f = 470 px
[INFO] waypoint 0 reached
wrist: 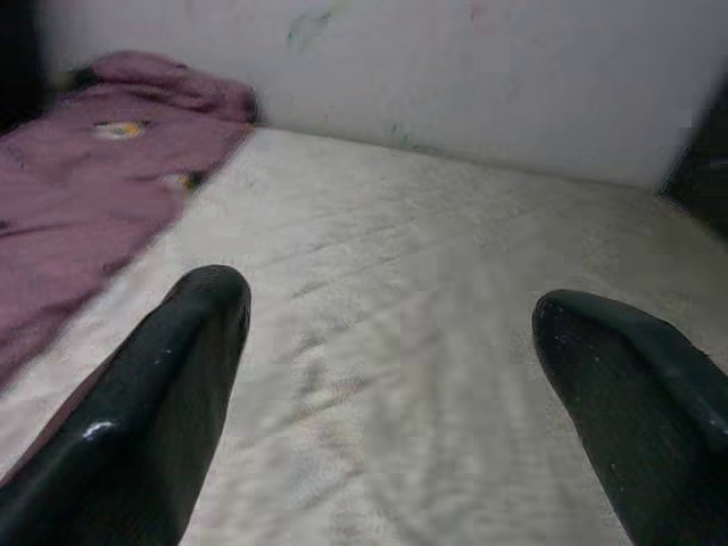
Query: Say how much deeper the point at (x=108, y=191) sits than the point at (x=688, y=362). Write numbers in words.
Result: Seventy-six centimetres.
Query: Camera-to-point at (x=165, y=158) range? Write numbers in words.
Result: Ninety-five centimetres.
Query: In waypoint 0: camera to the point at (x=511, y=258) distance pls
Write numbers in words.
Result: Ninety centimetres.
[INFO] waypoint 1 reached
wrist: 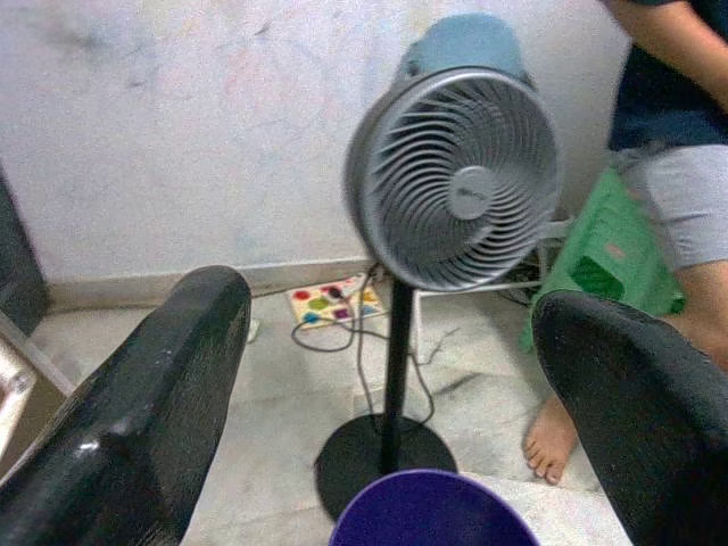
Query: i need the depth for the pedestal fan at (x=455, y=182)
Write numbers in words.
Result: Forty-nine centimetres.
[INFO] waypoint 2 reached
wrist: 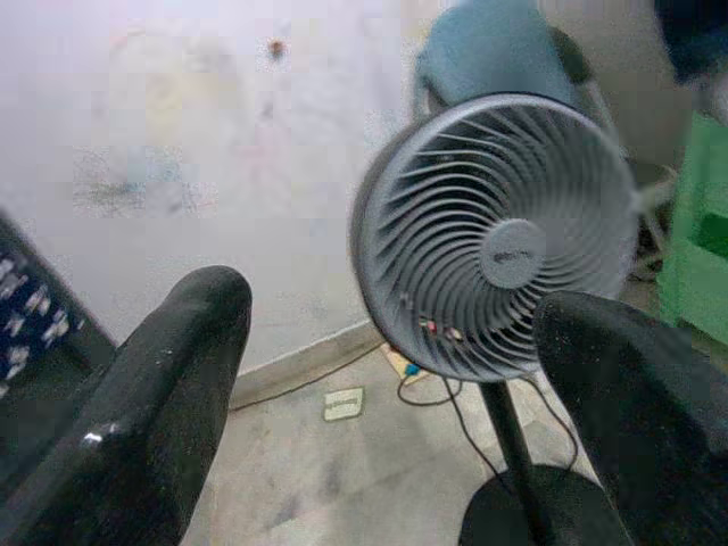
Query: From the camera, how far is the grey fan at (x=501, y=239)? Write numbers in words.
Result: Thirty-eight centimetres.
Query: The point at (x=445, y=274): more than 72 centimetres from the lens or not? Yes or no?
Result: No.
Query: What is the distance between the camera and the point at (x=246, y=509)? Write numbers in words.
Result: One hundred three centimetres.
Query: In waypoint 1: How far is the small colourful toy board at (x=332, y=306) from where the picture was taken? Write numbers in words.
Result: One hundred thirty-four centimetres.
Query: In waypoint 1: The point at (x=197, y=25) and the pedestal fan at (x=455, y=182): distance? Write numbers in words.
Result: Eighty-five centimetres.
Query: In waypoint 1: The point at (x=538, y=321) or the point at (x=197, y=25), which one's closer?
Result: The point at (x=538, y=321).
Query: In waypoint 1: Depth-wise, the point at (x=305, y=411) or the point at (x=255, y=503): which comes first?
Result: The point at (x=255, y=503).
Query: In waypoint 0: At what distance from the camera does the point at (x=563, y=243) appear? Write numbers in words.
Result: One hundred centimetres.
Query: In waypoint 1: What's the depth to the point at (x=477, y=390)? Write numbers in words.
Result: One hundred eleven centimetres.
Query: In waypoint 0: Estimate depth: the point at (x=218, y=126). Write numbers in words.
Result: One hundred thirteen centimetres.
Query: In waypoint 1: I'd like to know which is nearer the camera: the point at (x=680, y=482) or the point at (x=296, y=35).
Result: The point at (x=680, y=482).
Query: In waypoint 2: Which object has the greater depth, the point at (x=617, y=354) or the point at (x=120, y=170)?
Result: The point at (x=120, y=170).
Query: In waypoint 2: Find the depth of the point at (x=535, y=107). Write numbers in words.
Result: Thirty-six centimetres.
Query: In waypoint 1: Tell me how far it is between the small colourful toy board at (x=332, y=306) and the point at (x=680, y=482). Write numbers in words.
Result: One hundred twenty-nine centimetres.
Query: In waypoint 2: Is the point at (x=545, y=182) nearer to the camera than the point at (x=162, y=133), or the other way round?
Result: The point at (x=545, y=182).
